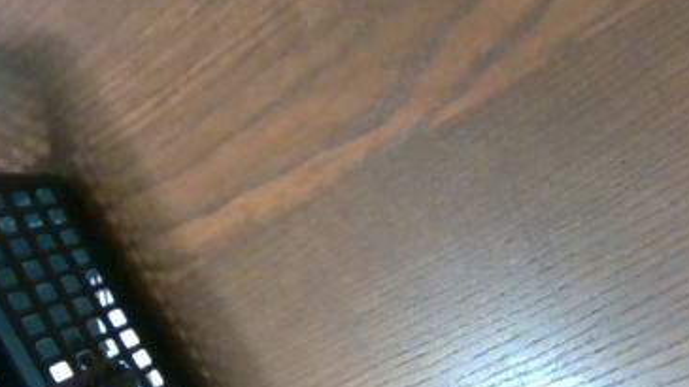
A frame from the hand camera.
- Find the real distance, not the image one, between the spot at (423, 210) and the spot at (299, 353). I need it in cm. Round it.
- 10 cm
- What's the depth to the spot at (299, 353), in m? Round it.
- 0.32 m
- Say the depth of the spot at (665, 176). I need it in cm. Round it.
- 24 cm
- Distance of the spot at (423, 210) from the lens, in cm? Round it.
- 28 cm
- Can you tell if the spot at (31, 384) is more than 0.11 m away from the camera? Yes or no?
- yes
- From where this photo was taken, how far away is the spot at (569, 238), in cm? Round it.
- 26 cm
